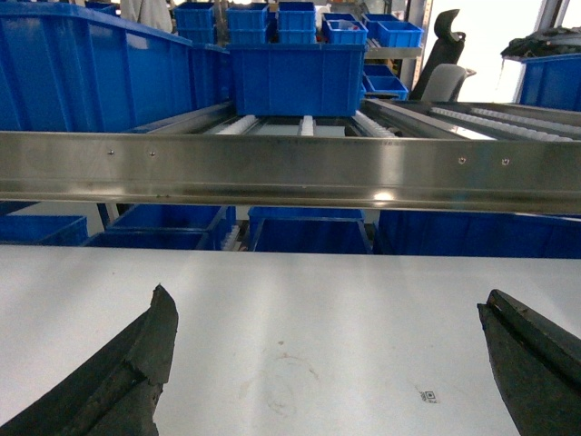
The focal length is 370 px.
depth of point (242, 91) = 0.91 metres
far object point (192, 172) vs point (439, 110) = point (439, 110)
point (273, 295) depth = 0.49 metres
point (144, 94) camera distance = 0.63 metres
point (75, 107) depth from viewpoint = 0.49 metres
